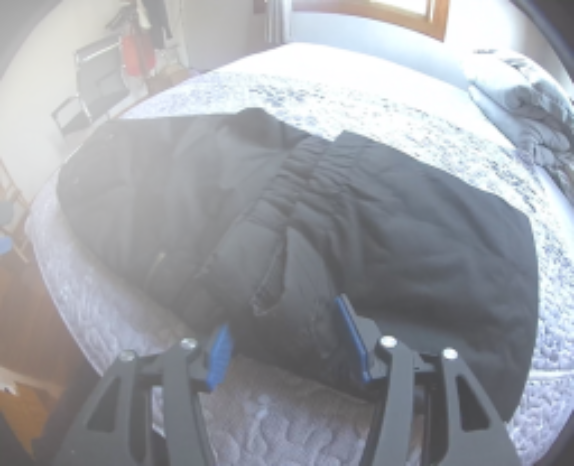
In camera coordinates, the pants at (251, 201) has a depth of fifteen centimetres.
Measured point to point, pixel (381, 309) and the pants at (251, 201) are eleven centimetres apart.
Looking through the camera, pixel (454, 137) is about thirty-seven centimetres away.
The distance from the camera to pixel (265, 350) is twelve centimetres.
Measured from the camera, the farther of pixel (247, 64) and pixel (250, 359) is pixel (247, 64).
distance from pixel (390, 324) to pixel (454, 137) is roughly fifty-three centimetres
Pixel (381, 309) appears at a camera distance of twelve centimetres.
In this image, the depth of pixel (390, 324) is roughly eleven centimetres.
